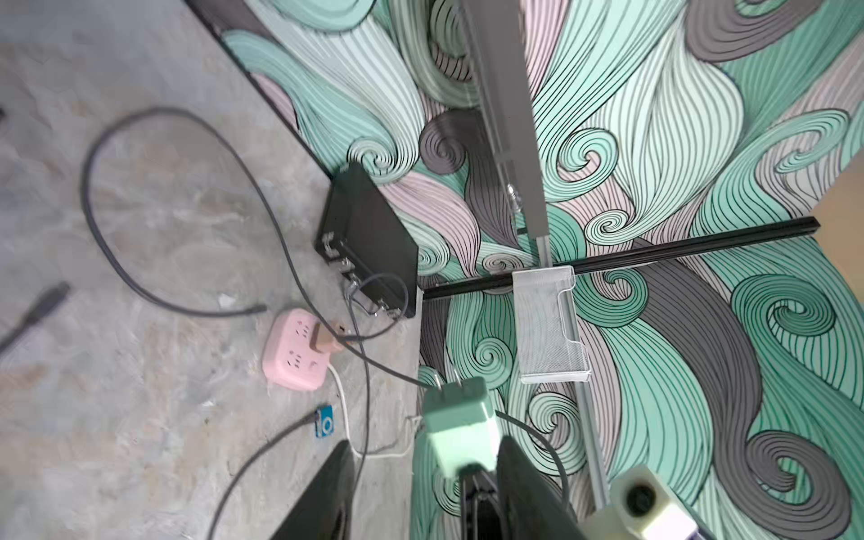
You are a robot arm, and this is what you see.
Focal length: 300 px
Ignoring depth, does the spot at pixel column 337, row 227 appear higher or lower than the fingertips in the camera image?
higher

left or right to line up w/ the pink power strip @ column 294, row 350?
left

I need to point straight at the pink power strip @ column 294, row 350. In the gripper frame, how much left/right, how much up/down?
18.5 centimeters to the left, 19.2 centimeters down

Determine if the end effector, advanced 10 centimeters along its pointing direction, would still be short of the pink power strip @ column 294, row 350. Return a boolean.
true

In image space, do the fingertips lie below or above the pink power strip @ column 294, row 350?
below

